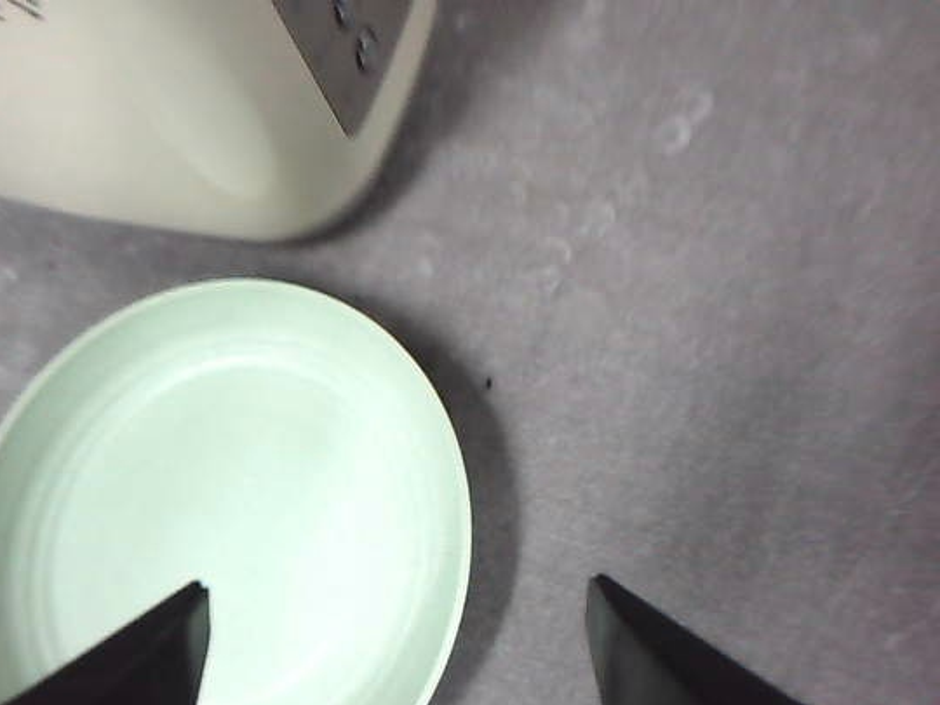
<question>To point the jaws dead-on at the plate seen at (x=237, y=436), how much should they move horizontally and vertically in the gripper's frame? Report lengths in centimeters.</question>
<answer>Go 6.3 cm left and 4.7 cm down.</answer>
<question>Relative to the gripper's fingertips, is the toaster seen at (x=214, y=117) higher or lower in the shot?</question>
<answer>The toaster seen at (x=214, y=117) is higher in the shot.</answer>
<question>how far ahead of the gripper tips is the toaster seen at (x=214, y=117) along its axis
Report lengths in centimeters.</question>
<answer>15.6 cm along the approach axis.</answer>
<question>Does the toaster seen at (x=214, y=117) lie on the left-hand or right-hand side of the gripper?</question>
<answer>The toaster seen at (x=214, y=117)? left.</answer>
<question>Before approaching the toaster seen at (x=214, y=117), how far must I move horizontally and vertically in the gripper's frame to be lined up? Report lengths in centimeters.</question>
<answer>Go 5.7 cm left and 7.0 cm up.</answer>
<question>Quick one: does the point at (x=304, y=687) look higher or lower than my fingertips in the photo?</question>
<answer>The point at (x=304, y=687) is lower in the photo.</answer>
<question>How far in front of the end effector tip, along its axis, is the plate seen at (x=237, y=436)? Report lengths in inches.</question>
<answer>7.1 in from the fingertips.</answer>
